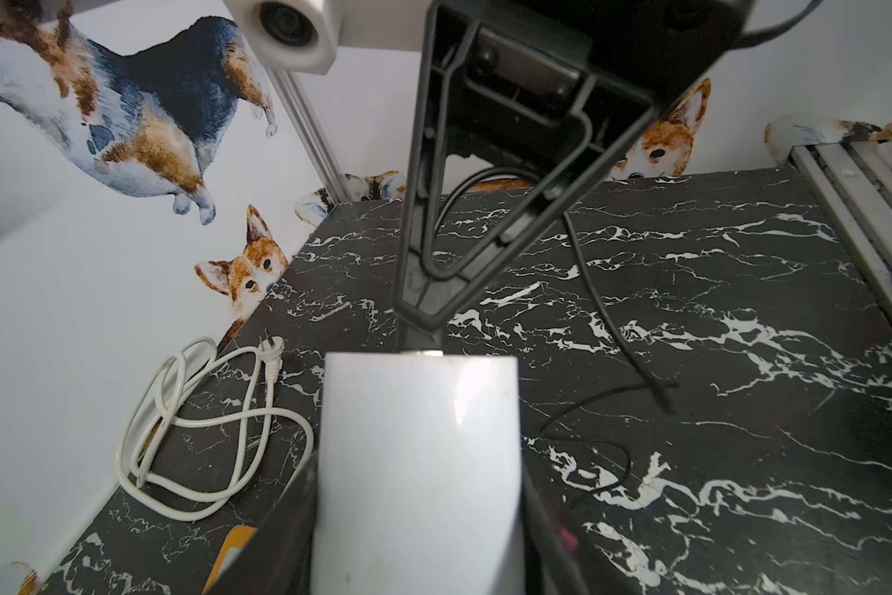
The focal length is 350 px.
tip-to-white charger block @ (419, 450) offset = 0 millimeters to the left; 28 millimeters up; 15 millimeters back
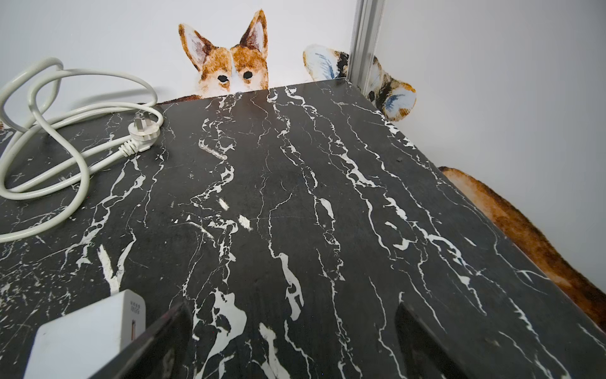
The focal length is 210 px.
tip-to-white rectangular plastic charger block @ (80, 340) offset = 133 millimeters to the left; 48 millimeters down; 15 millimeters forward
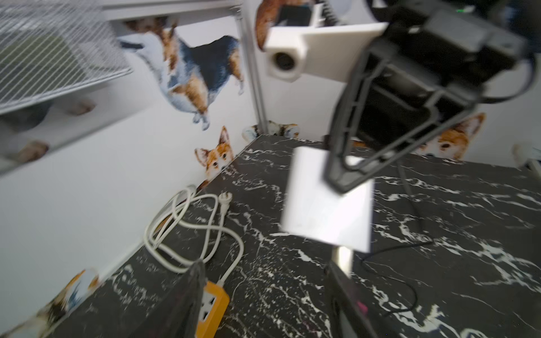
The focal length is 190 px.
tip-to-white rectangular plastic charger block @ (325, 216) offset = 33 millimeters to the right; 18 millimeters up; 17 millimeters forward
